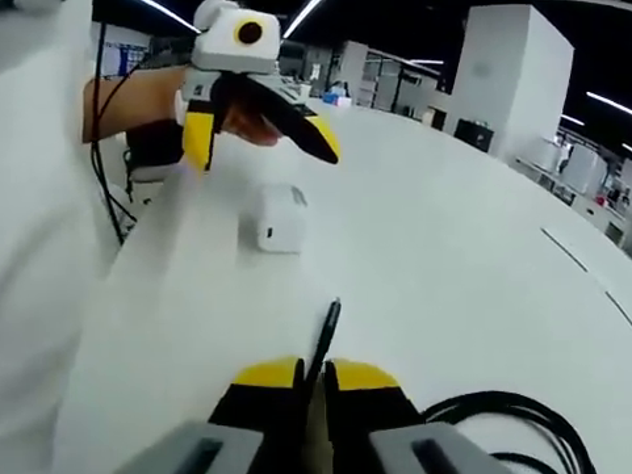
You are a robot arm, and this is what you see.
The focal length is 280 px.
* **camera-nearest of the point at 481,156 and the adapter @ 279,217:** The adapter @ 279,217.
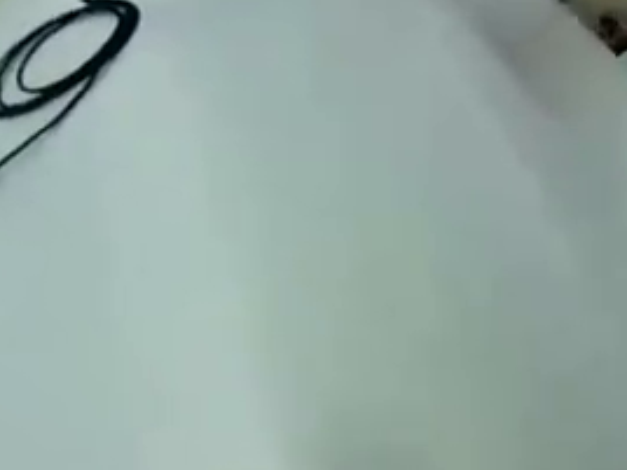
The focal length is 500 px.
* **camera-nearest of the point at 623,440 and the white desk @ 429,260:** The point at 623,440.
